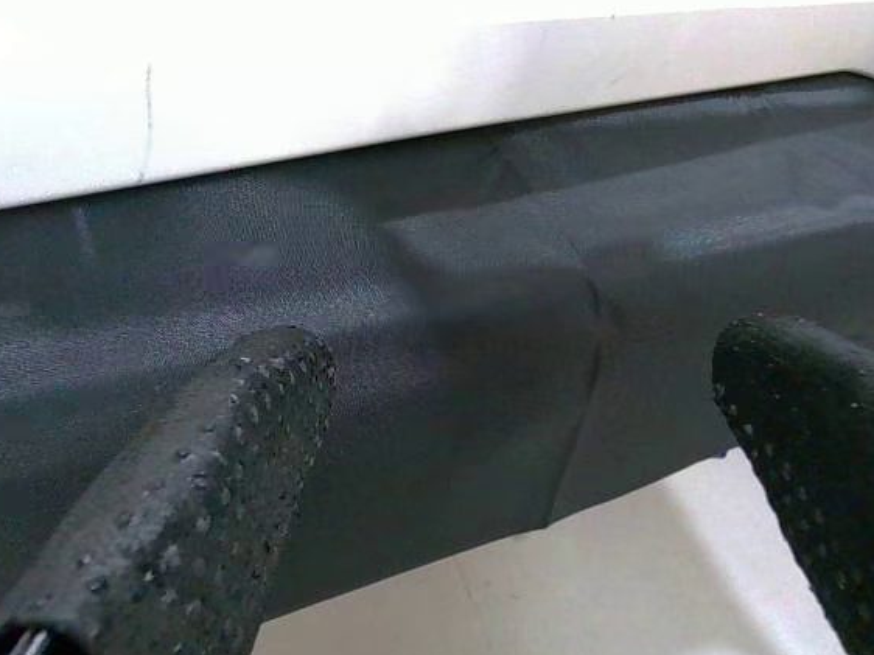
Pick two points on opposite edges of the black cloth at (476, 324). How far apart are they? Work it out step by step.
Real span ≈ 12.8 cm
Edge pixels: (444, 136), (512, 533)
Span in pixels = sqrt((512 - 444)^2 + (533 - 136)^2) = 403 px
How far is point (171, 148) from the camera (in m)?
0.144
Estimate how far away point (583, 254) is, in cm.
16.8
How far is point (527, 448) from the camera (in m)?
0.181
